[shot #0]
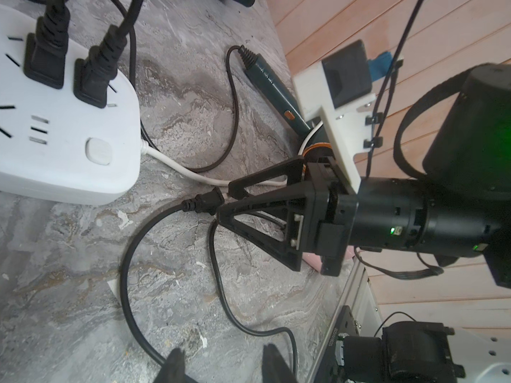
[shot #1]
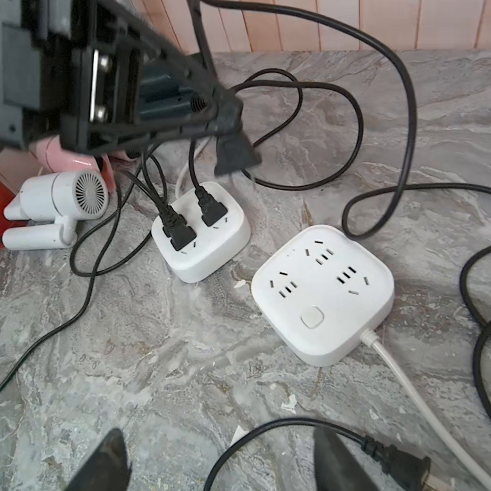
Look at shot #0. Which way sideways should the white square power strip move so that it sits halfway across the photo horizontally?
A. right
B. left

A

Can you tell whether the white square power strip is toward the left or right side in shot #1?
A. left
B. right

B

